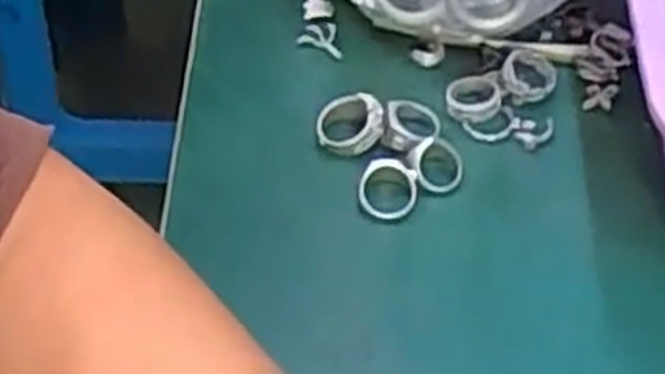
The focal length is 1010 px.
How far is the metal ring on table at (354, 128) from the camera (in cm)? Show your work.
Opposite edges: (315, 125), (384, 125)
Real span ≈ 2.9 cm
Span in the image = 384 - 315 = 69 px
Distance = focal length * real span / span in the image = 1010 * 2.9 / 69 = 42.4 cm
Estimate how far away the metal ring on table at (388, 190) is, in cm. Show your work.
Opposite edges: (388, 157), (388, 223)
Real span ≈ 2.7 cm
Span in the image = 223 - 157 = 66 px
Distance = focal length * real span / span in the image = 1010 * 2.7 / 66 = 41.3 cm
